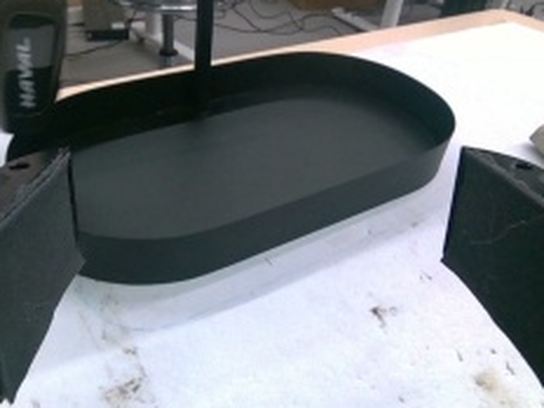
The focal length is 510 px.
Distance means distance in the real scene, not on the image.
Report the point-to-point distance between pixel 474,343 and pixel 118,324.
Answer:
~16.0cm
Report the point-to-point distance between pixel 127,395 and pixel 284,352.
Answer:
~6.8cm
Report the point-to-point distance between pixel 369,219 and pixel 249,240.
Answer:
~8.4cm
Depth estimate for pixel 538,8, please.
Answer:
~313.5cm
